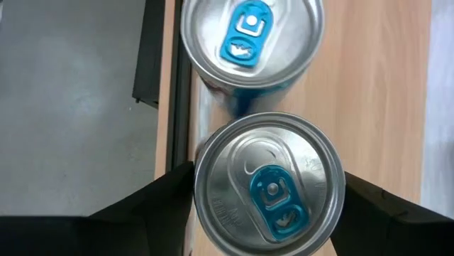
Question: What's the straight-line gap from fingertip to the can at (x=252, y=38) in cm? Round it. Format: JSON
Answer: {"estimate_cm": 6}

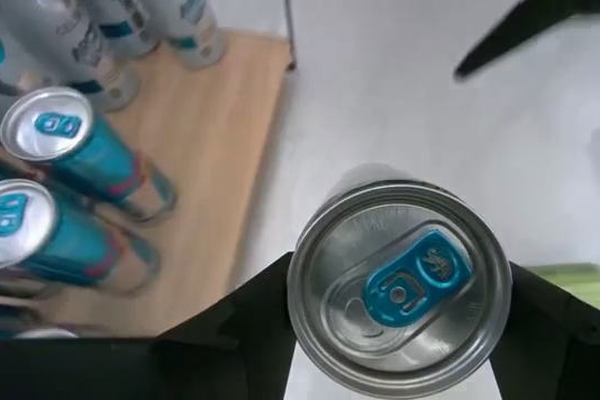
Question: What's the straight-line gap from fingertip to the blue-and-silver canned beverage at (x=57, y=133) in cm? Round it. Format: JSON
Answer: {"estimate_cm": 22}

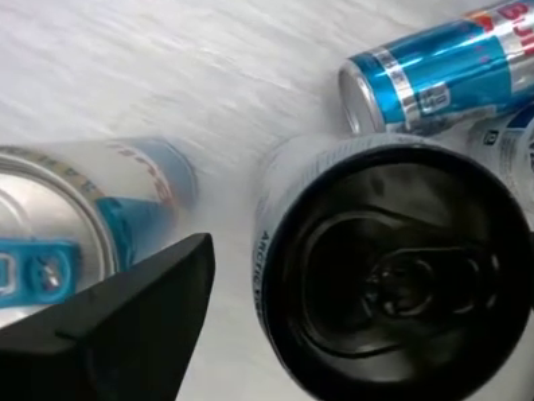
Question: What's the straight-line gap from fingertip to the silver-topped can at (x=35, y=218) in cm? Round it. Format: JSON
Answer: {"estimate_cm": 8}

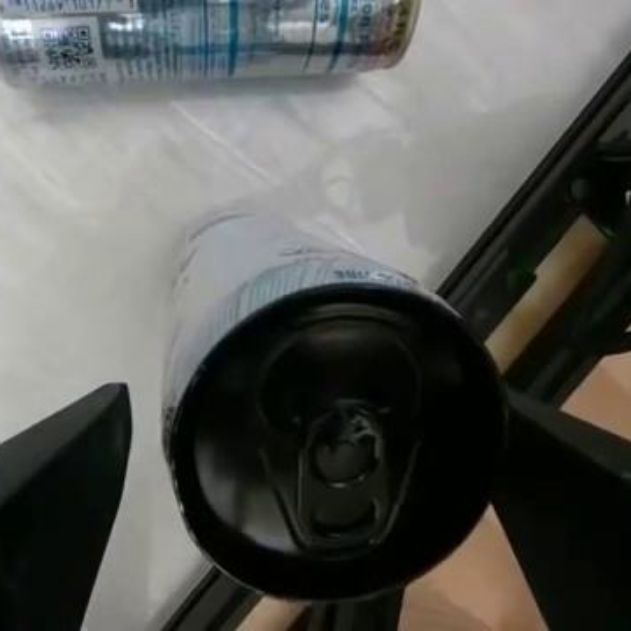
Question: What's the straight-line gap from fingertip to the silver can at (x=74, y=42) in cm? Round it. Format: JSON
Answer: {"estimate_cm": 14}

